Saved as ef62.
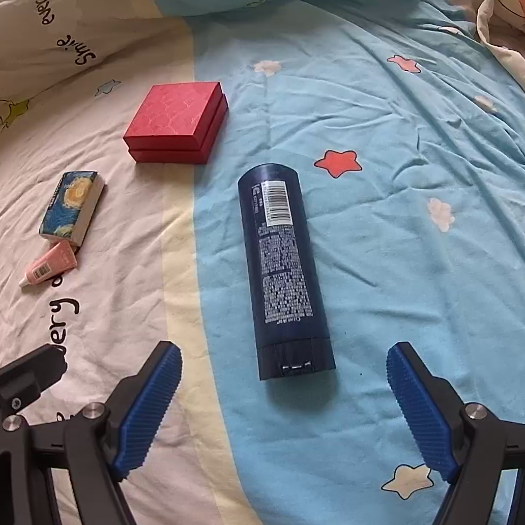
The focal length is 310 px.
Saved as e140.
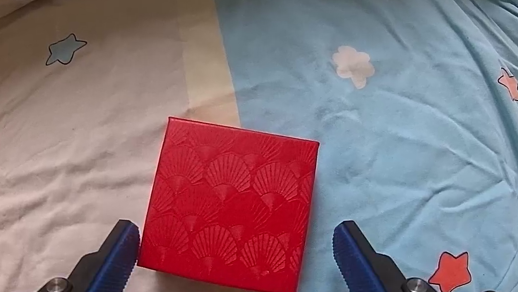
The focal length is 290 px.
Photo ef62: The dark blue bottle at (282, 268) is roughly 4.0 centimetres across.
